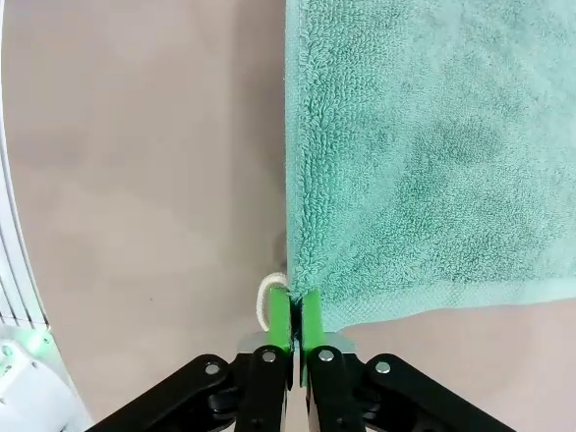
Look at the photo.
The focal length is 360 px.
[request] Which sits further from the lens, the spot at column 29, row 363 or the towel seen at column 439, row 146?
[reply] The spot at column 29, row 363.
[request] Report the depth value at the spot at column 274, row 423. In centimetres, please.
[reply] ~7.7 cm.
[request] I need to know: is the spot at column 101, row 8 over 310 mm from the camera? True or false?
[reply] False.
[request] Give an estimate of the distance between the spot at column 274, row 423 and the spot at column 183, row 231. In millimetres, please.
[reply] ~122 mm.
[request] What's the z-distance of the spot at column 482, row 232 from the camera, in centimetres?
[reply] ~17.7 cm.
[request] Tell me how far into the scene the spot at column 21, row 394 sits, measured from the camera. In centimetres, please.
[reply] ~32.5 cm.
